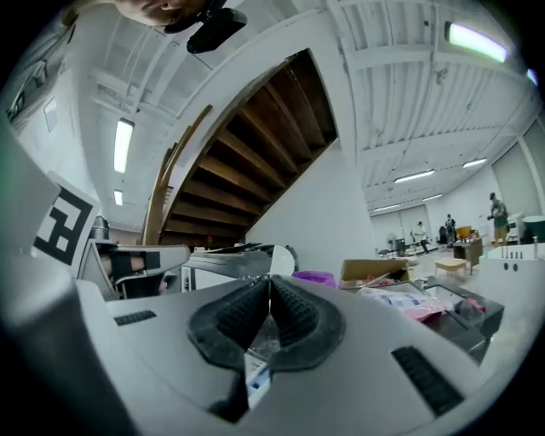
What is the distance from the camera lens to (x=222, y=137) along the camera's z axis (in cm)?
91.2

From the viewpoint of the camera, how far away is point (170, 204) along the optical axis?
3.393 feet

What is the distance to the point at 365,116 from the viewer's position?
1262mm

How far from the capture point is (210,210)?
1492mm

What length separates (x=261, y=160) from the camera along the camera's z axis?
1367 mm

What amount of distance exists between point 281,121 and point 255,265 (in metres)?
1.266

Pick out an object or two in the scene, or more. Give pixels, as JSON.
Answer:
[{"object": "bowl", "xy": [278, 259]}]

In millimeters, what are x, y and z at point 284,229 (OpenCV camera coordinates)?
(184, 221, 1821)

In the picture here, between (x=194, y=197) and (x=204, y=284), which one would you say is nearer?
(x=204, y=284)

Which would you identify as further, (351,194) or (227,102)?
(351,194)

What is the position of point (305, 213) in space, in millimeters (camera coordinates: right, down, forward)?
(454, -10, 1718)

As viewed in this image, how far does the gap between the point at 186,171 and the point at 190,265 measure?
0.782 m

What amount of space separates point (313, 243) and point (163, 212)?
6.081 feet

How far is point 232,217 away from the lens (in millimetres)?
1793

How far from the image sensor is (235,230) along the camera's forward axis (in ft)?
6.856

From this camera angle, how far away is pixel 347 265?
928 millimetres

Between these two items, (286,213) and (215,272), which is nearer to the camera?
(215,272)

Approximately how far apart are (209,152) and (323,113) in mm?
1378
